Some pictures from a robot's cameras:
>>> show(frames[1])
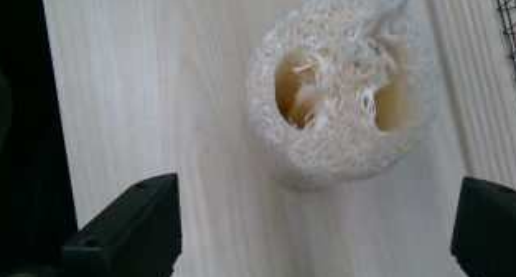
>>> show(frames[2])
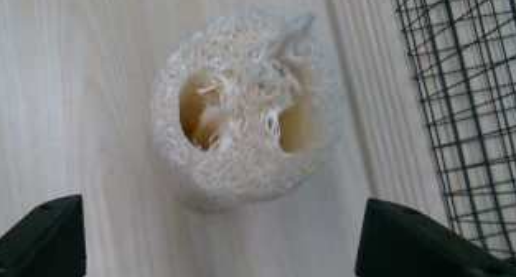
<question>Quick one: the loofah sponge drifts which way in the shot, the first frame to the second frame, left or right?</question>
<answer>left</answer>
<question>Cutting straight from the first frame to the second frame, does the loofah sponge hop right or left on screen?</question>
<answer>left</answer>
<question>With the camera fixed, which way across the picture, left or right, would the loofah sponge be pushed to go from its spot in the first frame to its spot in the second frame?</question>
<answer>left</answer>
